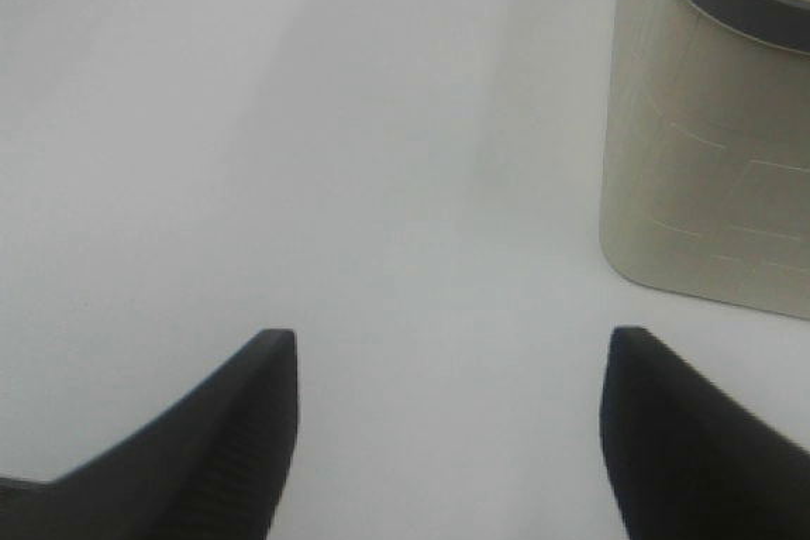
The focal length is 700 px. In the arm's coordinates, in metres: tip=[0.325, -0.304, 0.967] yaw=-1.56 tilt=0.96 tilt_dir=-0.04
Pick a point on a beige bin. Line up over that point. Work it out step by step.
Beige bin: pixel (761, 164)
Where the gripper would land: below the image
Gap right in the image: about 0.144 m
Gap up in the image: about 0.137 m
Image right, in the arm's axes = (cos(yaw), sin(yaw)) = (cos(-1.56), sin(-1.56)) = (0.011, -1.000)
Image up, in the arm's axes = (-sin(yaw), cos(yaw)) = (1.000, 0.011)
Move = gap right * image right + gap up * image up = 0.144 * (0.011, -1.000) + 0.137 * (1.000, 0.011) = (0.139, -0.142) m
New position = tip + move = (0.325, -0.304) + (0.139, -0.142) = (0.464, -0.446) m
Length of the move = sqrt(0.139^2 + (-0.142)^2) = 0.199 m
Lined up to begin with (within 0.02 m)? 0.199 >= 0.02, so no
